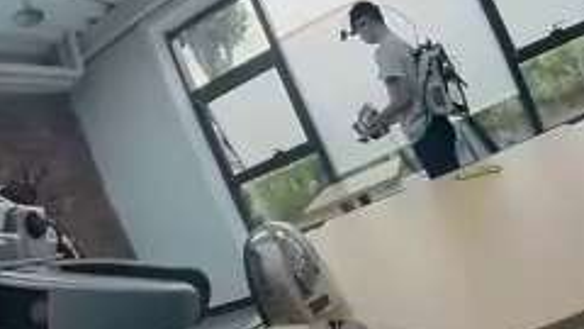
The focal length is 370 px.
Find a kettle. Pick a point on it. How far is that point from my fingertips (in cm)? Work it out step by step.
Where the fingertips would meet: at (314, 317), depth ≈ 10.7 cm
Kettle: at (283, 271), depth ≈ 54.8 cm
Ahead = object depth − fingertip depth = 54.8 − 10.7 = 44.1 cm
Right of the fingertips ≈ -7.6 cm
Down from the fingertips ≈ 14.4 cm
Straight-line distance = √(ahead² + right² + down²) = √(44.1² + (-7.6)² + 14.4²) = 47.0 cm
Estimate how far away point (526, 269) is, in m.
0.53
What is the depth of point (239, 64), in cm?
303.0
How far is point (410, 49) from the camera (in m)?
1.93
